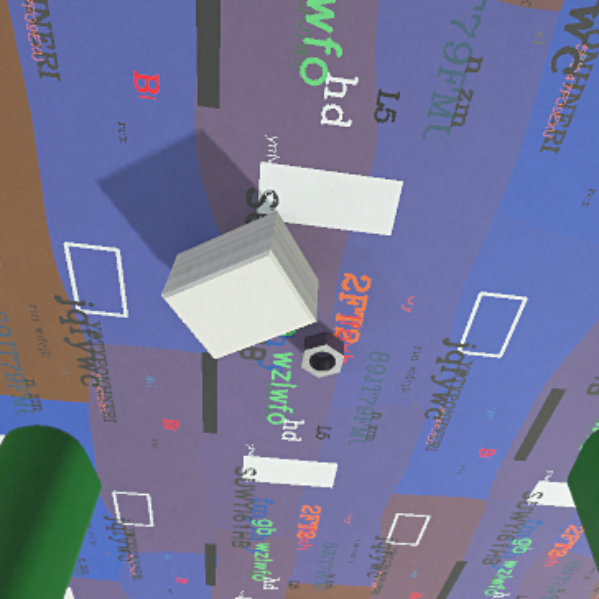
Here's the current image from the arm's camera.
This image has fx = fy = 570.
Along the tool axis, the block near (244, 287) sits beyond the tool tip by 3.3 inches.
Along the tool axis, the nut near (323, 362) sits beyond the tool tip by 4.2 inches.
Along the tool axis, the surface at (66, 160) sits beyond the tool tip by 4.5 inches.
Along the tool axis, the surface at (158, 25) sits beyond the tool tip by 4.5 inches.
Along the tool axis, the surface at (216, 191) sits beyond the tool tip by 4.4 inches.
To center on the block near (244, 287), the arm must translate left.
To grasp the surface at (158, 25), the jaws have to slide left.
